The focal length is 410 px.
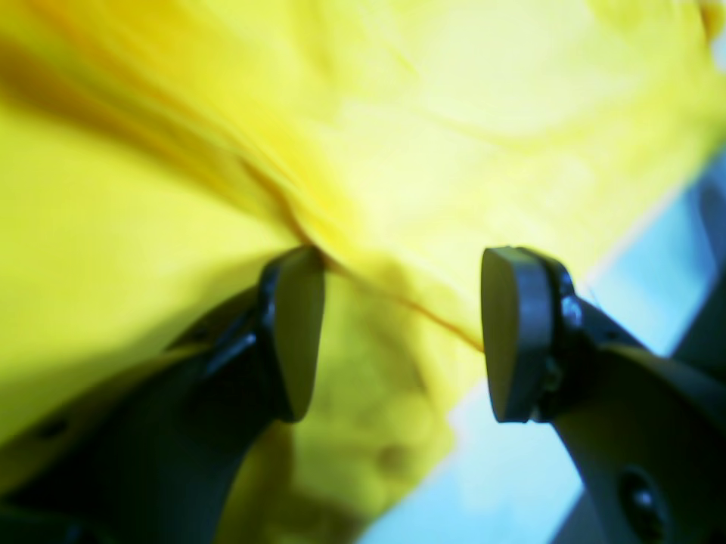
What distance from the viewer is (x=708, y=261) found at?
0.726ft

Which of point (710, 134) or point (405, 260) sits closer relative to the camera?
point (405, 260)

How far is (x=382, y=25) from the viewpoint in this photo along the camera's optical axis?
0.14 metres

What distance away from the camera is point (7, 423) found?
113mm

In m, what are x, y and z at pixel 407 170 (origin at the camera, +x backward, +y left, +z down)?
(-0.151, -0.017, -0.037)

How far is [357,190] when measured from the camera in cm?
14.3

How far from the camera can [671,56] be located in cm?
20.4

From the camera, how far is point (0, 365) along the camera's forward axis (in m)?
0.11

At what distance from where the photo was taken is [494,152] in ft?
0.54

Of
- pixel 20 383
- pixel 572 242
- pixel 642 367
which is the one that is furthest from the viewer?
pixel 572 242

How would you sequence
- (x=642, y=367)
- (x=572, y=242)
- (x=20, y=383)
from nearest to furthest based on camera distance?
(x=642, y=367), (x=20, y=383), (x=572, y=242)

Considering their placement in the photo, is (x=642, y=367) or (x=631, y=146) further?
(x=631, y=146)

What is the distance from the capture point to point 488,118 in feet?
0.54

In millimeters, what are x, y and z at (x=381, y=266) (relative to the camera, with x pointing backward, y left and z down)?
(-142, -7, -2)

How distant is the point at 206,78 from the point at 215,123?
14 mm

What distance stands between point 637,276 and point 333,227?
0.16 metres

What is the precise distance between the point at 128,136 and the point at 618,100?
0.21 m

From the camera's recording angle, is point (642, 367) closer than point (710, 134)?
Yes

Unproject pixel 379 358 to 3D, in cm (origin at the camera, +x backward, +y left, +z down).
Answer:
(-14.4, -0.6, 3.0)

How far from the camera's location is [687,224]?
0.704 feet

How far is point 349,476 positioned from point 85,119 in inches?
5.29

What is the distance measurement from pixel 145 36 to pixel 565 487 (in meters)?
0.23

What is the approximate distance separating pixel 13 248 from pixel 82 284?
0.057ft
